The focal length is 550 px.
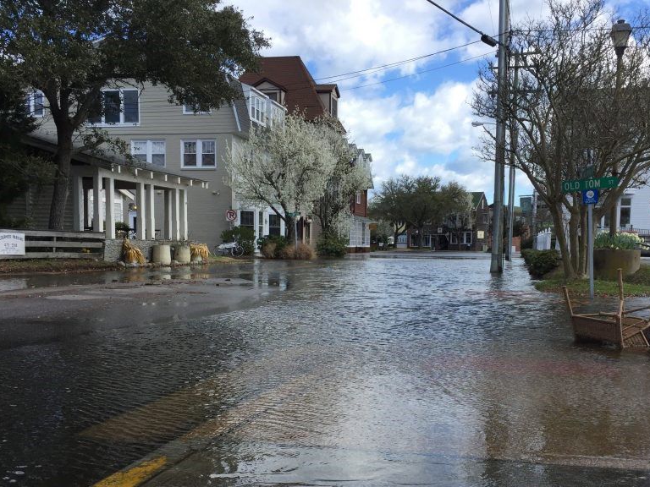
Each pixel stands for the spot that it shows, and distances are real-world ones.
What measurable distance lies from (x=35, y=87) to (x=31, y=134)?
4665mm

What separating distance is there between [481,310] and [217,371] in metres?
5.90

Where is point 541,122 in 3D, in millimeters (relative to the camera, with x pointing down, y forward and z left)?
(-3150, 13891, -5611)

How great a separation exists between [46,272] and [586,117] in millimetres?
15547

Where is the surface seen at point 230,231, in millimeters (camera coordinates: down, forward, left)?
(-681, 31131, 5232)

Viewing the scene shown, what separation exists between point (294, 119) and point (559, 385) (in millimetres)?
28402

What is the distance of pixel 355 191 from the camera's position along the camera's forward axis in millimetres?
37412

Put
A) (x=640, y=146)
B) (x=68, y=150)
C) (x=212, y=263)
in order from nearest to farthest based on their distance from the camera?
(x=640, y=146), (x=68, y=150), (x=212, y=263)

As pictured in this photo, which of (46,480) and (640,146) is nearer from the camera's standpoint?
(46,480)

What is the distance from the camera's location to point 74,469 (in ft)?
11.3

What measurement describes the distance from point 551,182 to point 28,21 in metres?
14.2

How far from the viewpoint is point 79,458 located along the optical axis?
360 cm

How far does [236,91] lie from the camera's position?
21.1m

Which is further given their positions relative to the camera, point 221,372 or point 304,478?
point 221,372

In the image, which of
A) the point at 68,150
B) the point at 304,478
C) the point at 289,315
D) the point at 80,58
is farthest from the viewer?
the point at 68,150

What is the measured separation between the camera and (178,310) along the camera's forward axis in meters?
9.92

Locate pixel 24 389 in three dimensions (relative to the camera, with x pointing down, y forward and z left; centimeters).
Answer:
(130, 509, 267)

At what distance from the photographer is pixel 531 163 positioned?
1569 cm

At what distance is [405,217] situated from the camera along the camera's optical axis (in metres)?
69.9

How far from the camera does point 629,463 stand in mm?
3367

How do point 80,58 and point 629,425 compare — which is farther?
point 80,58

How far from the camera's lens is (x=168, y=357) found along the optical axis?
6.38m

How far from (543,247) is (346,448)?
3593cm
